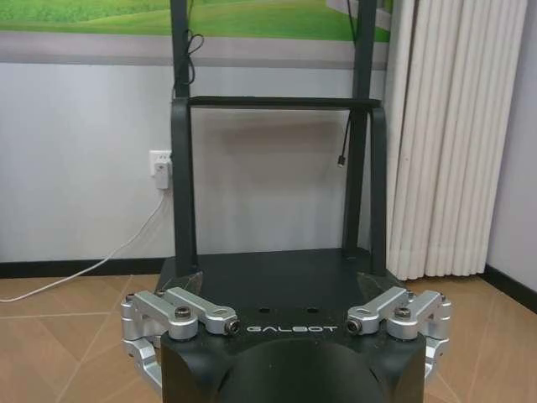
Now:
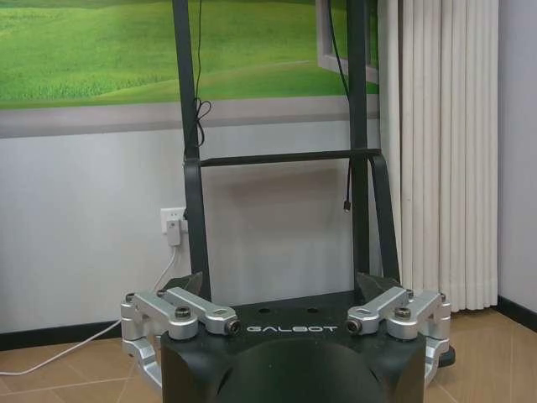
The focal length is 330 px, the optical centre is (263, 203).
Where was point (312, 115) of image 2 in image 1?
[314, 61]
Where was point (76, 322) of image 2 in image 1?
[64, 258]
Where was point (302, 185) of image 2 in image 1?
[298, 136]
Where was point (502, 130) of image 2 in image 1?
[517, 91]
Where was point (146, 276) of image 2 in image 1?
[133, 218]
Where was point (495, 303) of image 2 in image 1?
[481, 271]
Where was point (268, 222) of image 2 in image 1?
[260, 173]
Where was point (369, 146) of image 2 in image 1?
[371, 97]
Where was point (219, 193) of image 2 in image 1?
[210, 138]
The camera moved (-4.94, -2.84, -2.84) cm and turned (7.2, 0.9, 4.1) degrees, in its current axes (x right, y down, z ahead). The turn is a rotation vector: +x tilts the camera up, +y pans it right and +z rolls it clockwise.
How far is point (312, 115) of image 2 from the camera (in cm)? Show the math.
Same point in image 1: (314, 61)
Lens distortion: small
Without the rotation = (314, 61) rotated by (-7.2, -0.9, -4.1) degrees = (298, 105)
Shift in x = 298 - 312 = -14 px
Pixels from centre = 298 - 263 = 35 px
Depth = (focal length * move right - pixels from centre * move ahead) / shift = (330 * (-4.94) - 35 * (-2.84)) / (-14) = (-1630.2 - (-99.4)) / (-14) = -1530.8 / (-14) = 109.3 cm
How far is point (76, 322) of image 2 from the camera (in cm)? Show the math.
Same point in image 1: (64, 258)
Lens distortion: small
Without the rotation = (64, 258) rotated by (-7.2, -0.9, -4.1) degrees = (56, 318)
Shift in x = 56 - 76 = -20 px
Pixels from centre = 56 - 263 = -207 px
Depth = (focal length * move right - pixels from centre * move ahead) / shift = (330 * (-4.94) - (-207) * (-2.84)) / (-20) = (-1630.2 - 587.88) / (-20) = -2218.08 / (-20) = 110.9 cm
